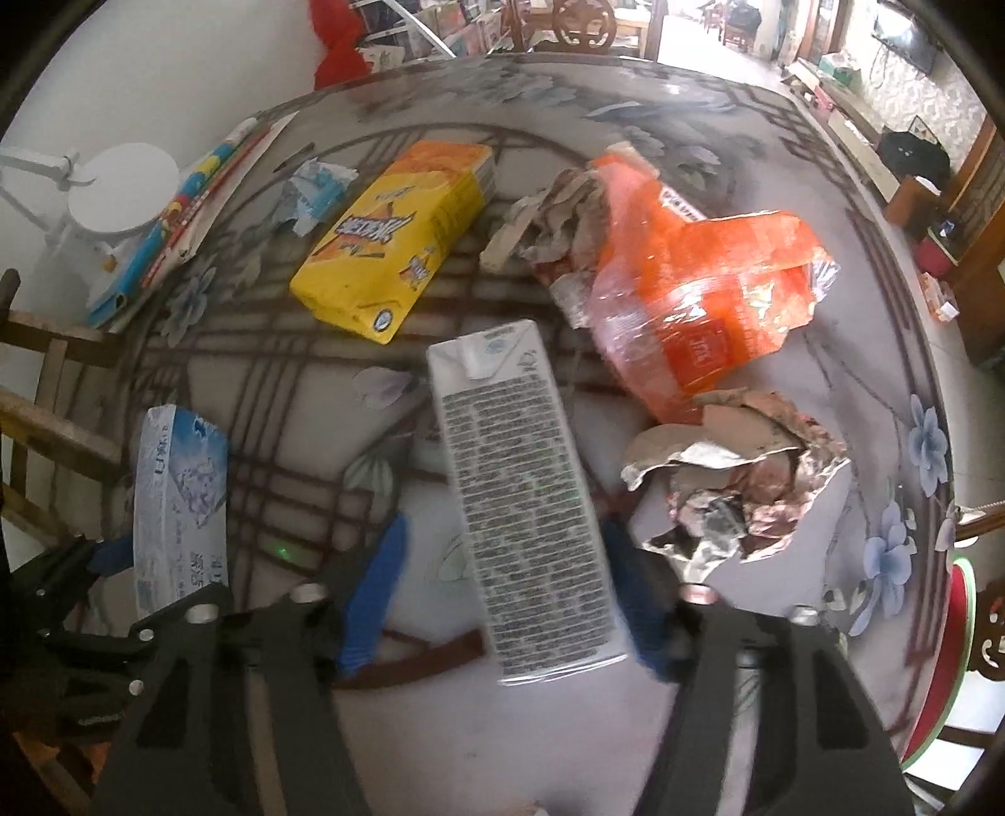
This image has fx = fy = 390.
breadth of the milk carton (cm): 3.7
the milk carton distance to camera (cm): 10.7
